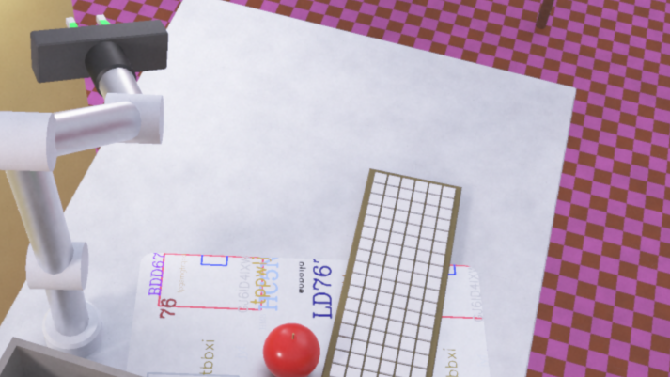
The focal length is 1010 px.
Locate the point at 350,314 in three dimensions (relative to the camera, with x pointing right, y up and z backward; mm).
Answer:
(20, -156, -1245)

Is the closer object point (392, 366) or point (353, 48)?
point (392, 366)

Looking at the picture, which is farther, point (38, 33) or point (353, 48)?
point (353, 48)

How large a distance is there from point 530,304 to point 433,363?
16.7 centimetres

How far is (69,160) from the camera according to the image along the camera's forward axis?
1.892 metres

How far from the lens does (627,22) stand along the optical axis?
2.747m

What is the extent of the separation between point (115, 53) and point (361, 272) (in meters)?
0.413

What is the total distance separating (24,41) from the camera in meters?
1.577

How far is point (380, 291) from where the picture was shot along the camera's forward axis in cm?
126.9

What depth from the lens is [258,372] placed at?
47.37 inches

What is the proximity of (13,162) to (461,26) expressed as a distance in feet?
6.396

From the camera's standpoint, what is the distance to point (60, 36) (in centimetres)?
112.8

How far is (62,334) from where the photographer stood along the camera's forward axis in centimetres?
117.1

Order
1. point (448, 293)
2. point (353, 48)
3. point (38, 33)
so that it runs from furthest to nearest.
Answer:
point (353, 48) > point (448, 293) > point (38, 33)

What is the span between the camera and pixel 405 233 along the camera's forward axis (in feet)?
4.371

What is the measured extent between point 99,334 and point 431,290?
41.6 centimetres

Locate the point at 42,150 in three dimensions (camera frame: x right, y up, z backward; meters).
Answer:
(-0.254, 0.033, -0.872)
